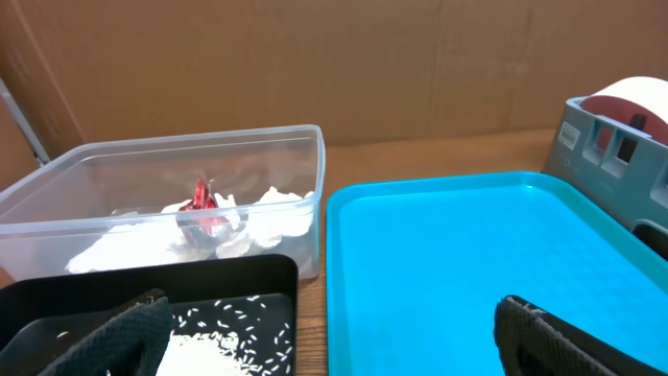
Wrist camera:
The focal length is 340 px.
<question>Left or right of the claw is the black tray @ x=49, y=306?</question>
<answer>left</answer>
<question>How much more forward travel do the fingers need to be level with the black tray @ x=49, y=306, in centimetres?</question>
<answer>15.8</answer>
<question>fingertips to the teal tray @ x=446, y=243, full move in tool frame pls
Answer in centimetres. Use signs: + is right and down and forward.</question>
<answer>11.9, 14.1, 23.1</answer>
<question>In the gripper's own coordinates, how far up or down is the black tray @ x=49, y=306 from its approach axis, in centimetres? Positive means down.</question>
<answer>16.0</answer>
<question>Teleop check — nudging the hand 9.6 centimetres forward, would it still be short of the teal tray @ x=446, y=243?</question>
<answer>Yes</answer>
